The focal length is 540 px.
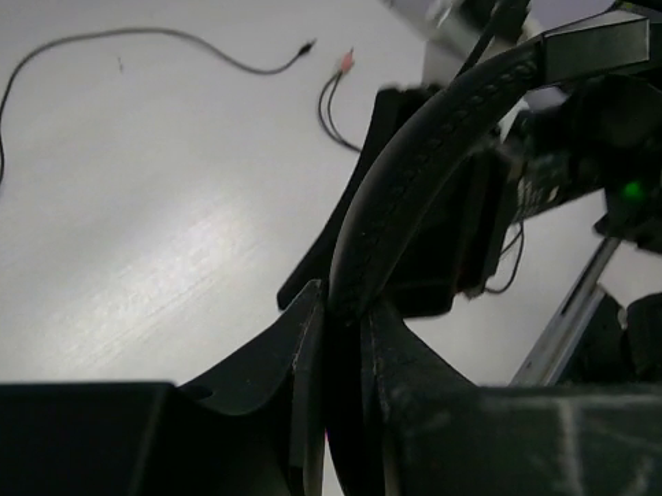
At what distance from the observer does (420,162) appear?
10.9 centimetres

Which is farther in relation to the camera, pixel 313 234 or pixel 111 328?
pixel 313 234

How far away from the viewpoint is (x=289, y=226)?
53.6cm

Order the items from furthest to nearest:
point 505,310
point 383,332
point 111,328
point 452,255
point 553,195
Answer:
point 505,310, point 111,328, point 553,195, point 452,255, point 383,332

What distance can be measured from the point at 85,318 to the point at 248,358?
0.39m

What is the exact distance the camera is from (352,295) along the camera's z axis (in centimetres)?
11.6

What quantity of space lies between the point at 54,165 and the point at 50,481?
50.6cm

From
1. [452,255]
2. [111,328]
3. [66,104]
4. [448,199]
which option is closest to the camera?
[448,199]

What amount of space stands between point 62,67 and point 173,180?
153 millimetres

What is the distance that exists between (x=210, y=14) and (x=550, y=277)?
507 millimetres

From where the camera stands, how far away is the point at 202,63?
582 mm

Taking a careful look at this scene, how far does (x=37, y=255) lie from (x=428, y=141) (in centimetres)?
42.0

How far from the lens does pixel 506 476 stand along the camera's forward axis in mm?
30

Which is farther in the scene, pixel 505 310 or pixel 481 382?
pixel 505 310

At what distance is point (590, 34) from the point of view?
0.345 feet

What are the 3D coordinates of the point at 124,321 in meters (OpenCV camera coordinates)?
(-0.166, 0.059, 0.444)

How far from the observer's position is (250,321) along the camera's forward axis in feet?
1.58

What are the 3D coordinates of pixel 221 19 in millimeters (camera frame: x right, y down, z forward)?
(-126, -263, 619)

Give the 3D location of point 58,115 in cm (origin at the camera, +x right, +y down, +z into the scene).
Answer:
(-24.7, -12.0, 49.8)

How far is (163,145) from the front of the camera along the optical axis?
52.5cm

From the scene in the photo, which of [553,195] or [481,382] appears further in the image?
[481,382]

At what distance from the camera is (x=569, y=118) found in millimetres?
257

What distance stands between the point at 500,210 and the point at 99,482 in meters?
0.23
